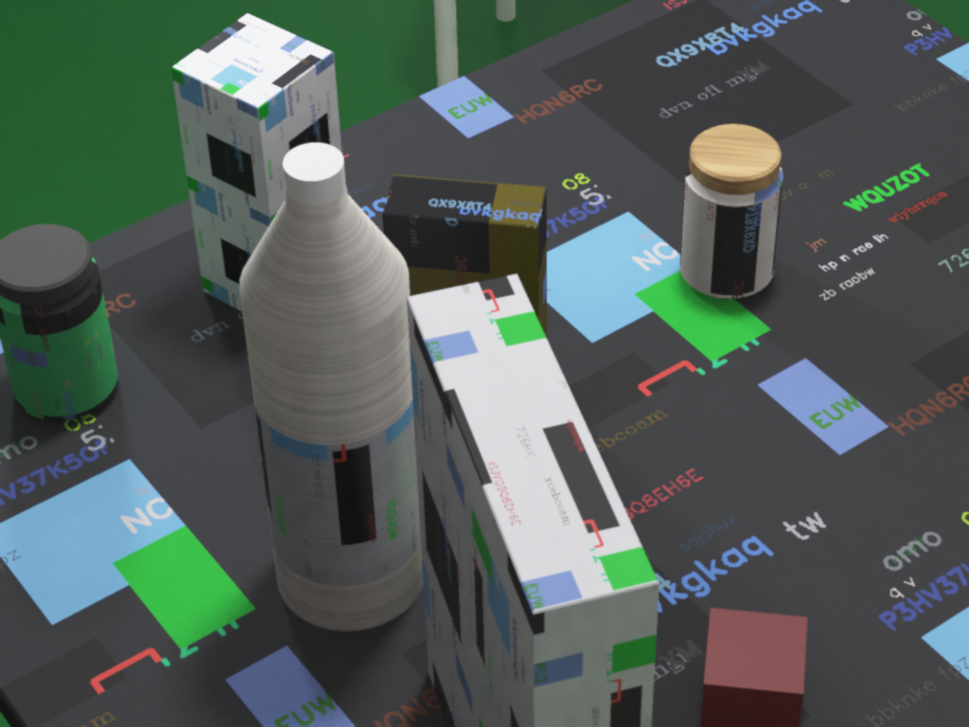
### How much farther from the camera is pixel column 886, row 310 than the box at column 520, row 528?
0.52 meters.

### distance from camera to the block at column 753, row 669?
1.19 meters.

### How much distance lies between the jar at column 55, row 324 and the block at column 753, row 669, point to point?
0.47 meters.

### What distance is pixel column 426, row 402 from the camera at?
1.07 meters.

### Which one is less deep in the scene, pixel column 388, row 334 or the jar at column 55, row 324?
Pixel column 388, row 334.

